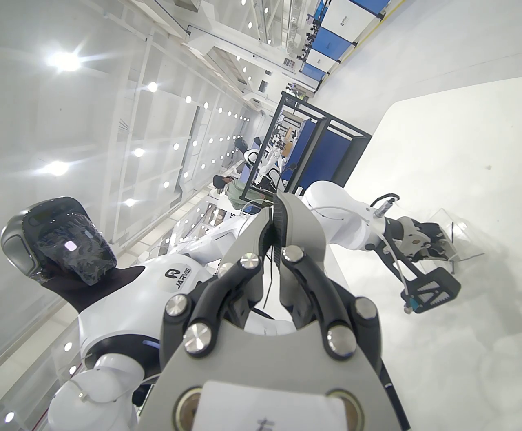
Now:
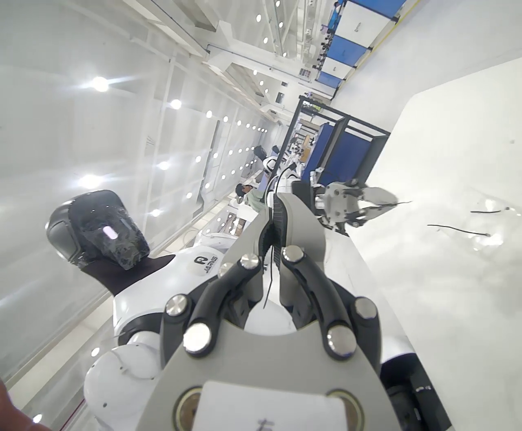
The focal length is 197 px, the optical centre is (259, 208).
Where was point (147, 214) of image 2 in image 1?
[120, 203]
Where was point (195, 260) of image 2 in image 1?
[167, 274]
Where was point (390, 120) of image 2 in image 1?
[371, 121]
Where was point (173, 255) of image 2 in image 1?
[143, 267]
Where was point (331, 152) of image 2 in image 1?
[312, 151]
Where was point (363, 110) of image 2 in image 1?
[345, 106]
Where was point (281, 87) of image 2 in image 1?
[265, 75]
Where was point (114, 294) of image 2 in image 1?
[78, 311]
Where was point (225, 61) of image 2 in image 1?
[207, 45]
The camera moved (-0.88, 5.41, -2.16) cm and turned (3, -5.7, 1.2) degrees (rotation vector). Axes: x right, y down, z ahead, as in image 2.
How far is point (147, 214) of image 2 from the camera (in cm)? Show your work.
In image 1: (120, 203)
Lens distortion: small
With the camera's turn undone = (120, 203) rotated by (-3, 5.7, -1.2) degrees = (148, 216)
Parallax in y = 216 - 214 = 2 px, too small to triangulate
Depth by eye ≈ 479.8 cm
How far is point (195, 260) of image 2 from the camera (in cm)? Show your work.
In image 1: (167, 274)
Lens distortion: small
With the camera's turn undone = (167, 274) rotated by (-3, 5.7, -1.2) degrees = (190, 284)
Parallax in y = 284 - 260 = 24 px
Pixels from centre = 284 - 208 = 76 px
Depth = (focal length × move down - pixels from centre × move ahead) / parallax = (197 × 5.41 - 76 × (-2.16)) / 24 = (1065.77 - (-164.16)) / 24 = 1229.93 / 24 = 51.2 cm
